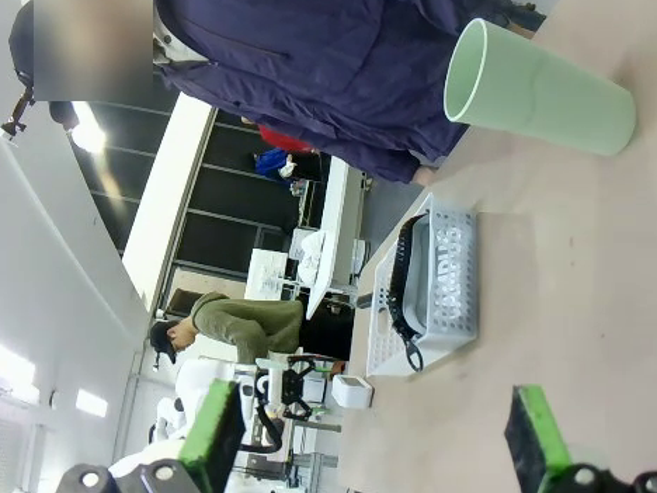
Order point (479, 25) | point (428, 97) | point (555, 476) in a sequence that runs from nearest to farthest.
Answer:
point (555, 476) → point (479, 25) → point (428, 97)

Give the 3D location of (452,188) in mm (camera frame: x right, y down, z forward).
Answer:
(195, -90, 785)

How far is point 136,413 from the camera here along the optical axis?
4841mm

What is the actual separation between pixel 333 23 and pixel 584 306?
20.58 inches

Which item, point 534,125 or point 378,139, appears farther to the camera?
point 378,139

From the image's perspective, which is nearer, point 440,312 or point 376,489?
point 440,312

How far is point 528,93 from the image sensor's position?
35.2cm

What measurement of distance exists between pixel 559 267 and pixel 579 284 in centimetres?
3.8

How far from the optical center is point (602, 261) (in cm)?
39.9

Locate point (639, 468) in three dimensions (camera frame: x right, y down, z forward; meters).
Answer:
(0.229, 0.165, 0.305)

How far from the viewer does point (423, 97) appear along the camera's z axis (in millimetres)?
763

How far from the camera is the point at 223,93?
845 mm

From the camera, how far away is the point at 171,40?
2.555 ft

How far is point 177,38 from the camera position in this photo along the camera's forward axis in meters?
0.766

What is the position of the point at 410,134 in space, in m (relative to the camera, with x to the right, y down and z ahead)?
(0.137, -0.187, 0.832)

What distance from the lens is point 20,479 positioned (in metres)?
2.636

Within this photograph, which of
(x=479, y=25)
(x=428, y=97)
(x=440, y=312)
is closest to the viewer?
(x=479, y=25)

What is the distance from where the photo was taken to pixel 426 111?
784 millimetres

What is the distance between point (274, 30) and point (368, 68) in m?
0.151

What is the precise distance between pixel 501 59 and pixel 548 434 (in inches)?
12.06

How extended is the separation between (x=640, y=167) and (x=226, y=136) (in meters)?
5.420

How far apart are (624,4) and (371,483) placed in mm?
865

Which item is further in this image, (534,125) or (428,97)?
(428,97)
